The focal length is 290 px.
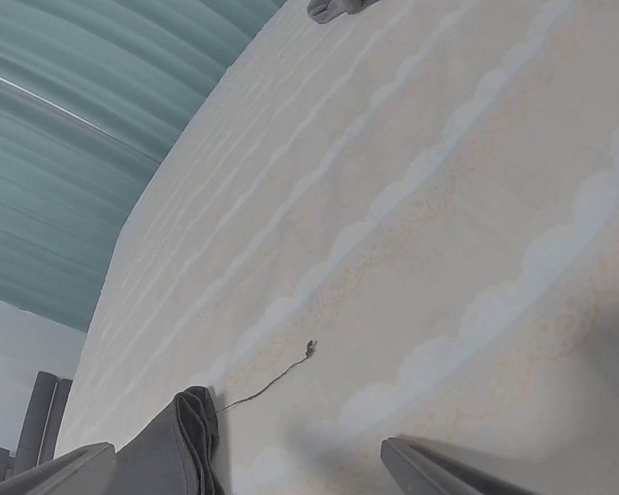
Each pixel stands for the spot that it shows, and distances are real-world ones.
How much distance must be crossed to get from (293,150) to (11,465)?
229.4 centimetres

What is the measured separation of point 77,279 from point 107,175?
852 millimetres

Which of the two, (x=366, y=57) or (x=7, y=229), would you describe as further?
(x=7, y=229)

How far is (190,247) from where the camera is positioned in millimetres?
325

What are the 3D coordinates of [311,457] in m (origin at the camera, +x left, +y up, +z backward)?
(-0.004, -0.086, -0.103)

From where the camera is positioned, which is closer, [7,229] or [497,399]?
[497,399]

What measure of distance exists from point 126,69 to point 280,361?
1.57m

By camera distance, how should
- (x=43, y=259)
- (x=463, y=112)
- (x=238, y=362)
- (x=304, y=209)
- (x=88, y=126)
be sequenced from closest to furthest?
(x=463, y=112) < (x=238, y=362) < (x=304, y=209) < (x=88, y=126) < (x=43, y=259)

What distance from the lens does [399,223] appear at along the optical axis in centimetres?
13.9

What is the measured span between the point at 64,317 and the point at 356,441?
2.57 metres

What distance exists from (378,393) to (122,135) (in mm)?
1659

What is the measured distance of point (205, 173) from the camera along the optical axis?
439 millimetres

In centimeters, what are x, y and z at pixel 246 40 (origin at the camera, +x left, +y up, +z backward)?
(24.4, 98.6, -125.6)

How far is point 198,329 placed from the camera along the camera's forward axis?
0.720 ft

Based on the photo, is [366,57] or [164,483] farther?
[366,57]

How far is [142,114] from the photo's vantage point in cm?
127.5

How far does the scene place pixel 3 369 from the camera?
1.27m

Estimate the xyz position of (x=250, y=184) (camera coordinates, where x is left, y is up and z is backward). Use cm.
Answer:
(5.5, 6.2, -28.3)

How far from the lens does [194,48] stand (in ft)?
3.93

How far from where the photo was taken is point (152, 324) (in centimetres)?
30.3

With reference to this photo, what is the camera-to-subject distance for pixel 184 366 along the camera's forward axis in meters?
0.21

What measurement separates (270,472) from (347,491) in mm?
42

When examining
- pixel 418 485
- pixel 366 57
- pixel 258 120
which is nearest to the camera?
pixel 418 485
